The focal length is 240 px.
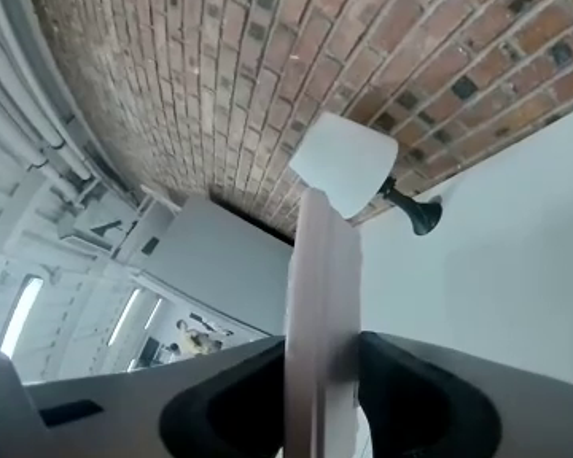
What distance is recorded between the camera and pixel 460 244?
1.309ft

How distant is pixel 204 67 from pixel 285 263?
39.37 inches

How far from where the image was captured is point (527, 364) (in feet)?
0.618

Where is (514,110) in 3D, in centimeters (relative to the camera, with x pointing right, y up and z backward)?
(41.8, 22.2, -29.2)

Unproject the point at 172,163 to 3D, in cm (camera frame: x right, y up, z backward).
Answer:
(-64.7, 35.9, -130.3)

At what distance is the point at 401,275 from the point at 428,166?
290 mm

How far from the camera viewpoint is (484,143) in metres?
0.386

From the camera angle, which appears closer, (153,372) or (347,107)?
(153,372)

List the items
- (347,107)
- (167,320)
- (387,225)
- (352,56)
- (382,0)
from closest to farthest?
(382,0) → (352,56) → (347,107) → (387,225) → (167,320)

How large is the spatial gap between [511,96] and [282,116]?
0.549m

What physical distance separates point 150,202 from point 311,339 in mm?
2021

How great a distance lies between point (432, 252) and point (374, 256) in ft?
0.800

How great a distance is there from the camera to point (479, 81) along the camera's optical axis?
0.294 m

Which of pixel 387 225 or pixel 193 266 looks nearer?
pixel 387 225

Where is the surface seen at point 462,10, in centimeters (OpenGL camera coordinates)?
(25.1, 33.6, -21.7)

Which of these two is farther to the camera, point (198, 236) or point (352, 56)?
point (198, 236)

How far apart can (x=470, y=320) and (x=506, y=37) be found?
470 millimetres

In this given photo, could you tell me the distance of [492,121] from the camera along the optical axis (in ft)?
1.108

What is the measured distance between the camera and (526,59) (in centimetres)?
21.2

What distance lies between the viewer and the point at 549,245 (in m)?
0.218

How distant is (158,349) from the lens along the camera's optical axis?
4273mm

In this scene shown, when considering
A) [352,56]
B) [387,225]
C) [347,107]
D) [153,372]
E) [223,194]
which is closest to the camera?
[153,372]

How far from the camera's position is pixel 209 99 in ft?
2.298
